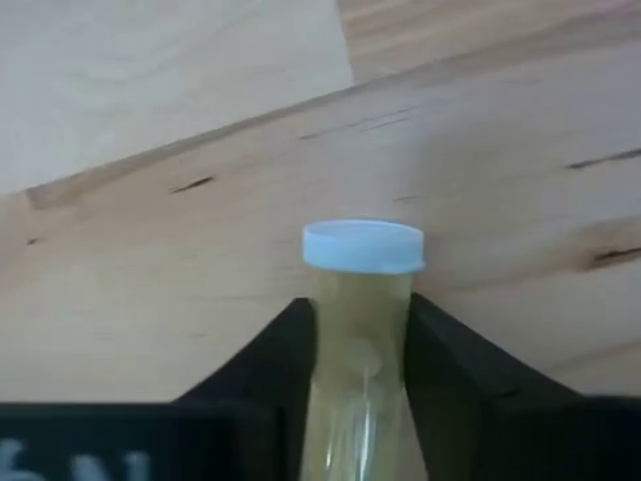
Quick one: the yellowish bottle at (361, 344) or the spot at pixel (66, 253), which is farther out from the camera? That's the spot at pixel (66, 253).
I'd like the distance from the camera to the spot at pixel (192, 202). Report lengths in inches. 4.8 in or so.
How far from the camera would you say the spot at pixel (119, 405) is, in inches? Maybe 1.4 in.
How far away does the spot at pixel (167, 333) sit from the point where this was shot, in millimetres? Its depth is about 131 mm.
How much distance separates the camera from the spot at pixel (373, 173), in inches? Close to 4.2 in.
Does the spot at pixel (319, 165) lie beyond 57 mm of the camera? Yes.
